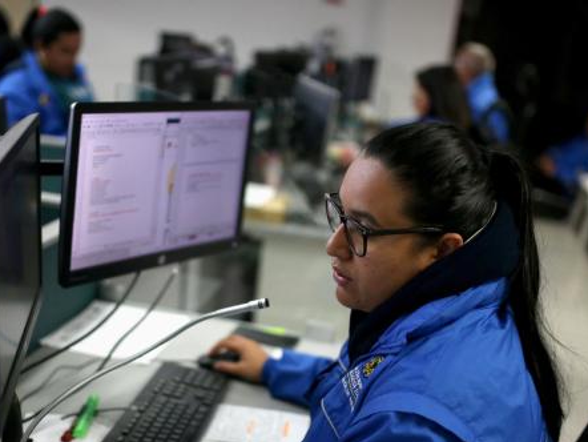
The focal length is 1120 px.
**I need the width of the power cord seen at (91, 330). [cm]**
Approx. 0.8 cm.

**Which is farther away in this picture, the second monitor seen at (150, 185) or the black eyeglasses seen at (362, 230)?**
The second monitor.

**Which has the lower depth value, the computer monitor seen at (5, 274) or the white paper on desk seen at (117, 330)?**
The computer monitor.

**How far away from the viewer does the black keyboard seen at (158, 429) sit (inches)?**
Approx. 64.6 in.

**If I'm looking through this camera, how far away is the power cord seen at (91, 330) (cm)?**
Approx. 190.2 cm.

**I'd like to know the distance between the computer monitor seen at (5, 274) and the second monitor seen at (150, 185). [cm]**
Approx. 50.4 cm.

